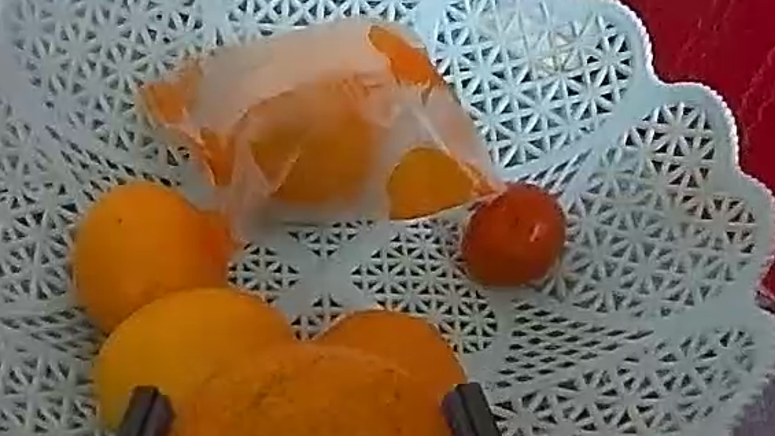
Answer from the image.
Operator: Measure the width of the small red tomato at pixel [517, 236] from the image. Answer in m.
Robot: Around 0.027 m across.
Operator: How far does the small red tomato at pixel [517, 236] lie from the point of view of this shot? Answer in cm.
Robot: The camera is 21.8 cm from the small red tomato at pixel [517, 236].
